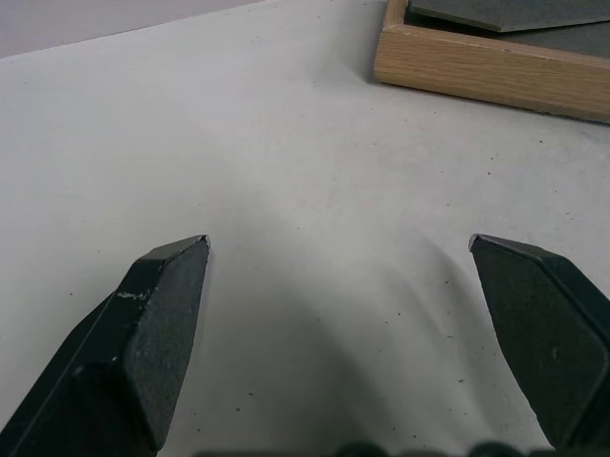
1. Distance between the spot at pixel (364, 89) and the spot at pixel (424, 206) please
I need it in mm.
71 mm
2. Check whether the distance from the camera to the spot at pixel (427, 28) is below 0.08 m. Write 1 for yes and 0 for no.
0
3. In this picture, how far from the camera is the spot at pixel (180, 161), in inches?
5.5 in
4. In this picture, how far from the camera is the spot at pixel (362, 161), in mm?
144 mm
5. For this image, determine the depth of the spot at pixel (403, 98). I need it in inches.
6.8 in
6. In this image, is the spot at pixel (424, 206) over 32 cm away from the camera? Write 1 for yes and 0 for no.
0
